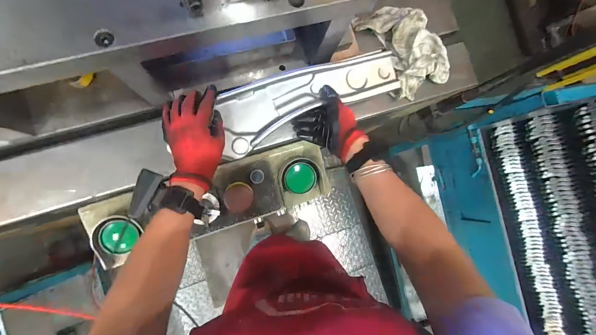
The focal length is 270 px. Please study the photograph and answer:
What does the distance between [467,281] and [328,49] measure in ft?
1.36

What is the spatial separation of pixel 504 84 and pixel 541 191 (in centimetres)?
37.8

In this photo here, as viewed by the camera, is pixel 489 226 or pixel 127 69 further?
pixel 489 226

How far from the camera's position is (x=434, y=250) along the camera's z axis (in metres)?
0.32

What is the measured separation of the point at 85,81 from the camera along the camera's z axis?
466 mm

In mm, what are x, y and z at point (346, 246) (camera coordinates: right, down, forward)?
(248, 403, 1354)

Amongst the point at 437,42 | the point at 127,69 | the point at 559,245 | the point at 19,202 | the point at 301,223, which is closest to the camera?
the point at 127,69

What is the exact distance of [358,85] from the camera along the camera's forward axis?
51.8 centimetres

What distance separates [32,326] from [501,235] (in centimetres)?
141.0

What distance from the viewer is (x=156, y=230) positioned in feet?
1.15

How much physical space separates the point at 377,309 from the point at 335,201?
43.71 inches

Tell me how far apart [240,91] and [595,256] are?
101.2cm

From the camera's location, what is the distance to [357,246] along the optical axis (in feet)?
4.47

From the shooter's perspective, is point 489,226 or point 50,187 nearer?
point 50,187

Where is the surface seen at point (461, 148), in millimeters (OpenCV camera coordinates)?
(517, -60, 842)

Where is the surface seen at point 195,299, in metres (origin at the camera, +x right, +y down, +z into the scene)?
(-0.464, 0.595, 1.203)

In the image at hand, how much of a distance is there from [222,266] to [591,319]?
1.21m

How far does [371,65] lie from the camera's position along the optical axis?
0.52 metres

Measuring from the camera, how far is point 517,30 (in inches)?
77.17

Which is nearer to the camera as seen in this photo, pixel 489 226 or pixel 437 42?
pixel 437 42

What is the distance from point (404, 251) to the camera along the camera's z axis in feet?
1.17

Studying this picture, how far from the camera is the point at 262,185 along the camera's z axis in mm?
579

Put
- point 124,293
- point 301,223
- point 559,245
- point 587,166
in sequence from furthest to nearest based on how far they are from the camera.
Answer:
point 301,223 > point 559,245 > point 587,166 > point 124,293
